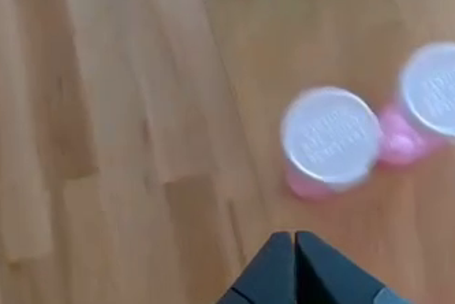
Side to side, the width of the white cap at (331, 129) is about 2.7 cm.
